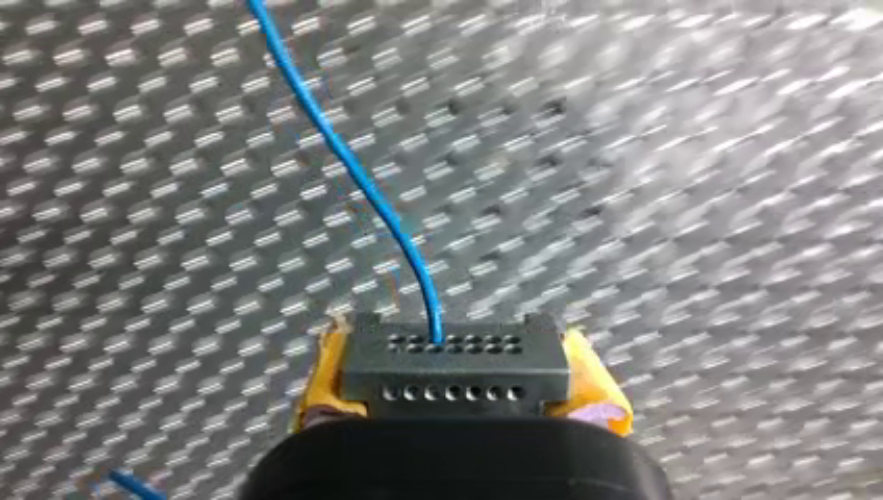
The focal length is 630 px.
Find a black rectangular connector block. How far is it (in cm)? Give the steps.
Position in the image: (494, 371)
Opposite edges: (342, 366), (567, 366)
Span in the image = 567 - 342 = 225 px
True span ≈ 4.0 cm
Depth = focal length * true span / span in the image = 630 * 4.0 / 225 = 11.2 cm
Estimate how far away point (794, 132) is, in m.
0.233
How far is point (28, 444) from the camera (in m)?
0.302
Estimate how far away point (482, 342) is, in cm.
11.8
